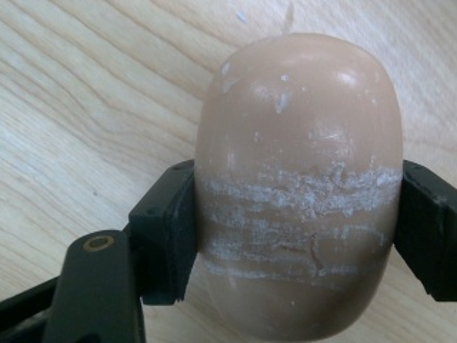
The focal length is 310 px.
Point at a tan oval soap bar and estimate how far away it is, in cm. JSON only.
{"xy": [299, 160], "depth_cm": 6.7}
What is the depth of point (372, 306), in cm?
13.1
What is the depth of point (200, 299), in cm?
13.0
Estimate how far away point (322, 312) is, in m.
0.08
